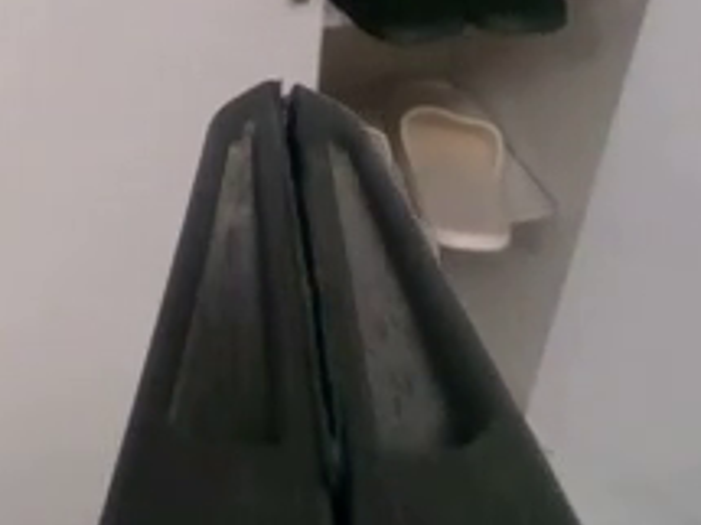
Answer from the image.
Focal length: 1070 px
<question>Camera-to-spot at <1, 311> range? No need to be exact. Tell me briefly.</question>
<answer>I'd say 66cm.</answer>
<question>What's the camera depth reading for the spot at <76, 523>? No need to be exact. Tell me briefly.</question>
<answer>Somewhere near 84cm.</answer>
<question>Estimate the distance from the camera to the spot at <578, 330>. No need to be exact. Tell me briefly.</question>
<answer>The depth is 92cm.</answer>
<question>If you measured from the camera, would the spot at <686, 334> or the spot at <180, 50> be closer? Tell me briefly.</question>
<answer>It's the spot at <180, 50>.</answer>
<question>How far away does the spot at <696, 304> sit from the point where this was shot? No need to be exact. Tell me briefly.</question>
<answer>The spot at <696, 304> sits about 83cm away.</answer>
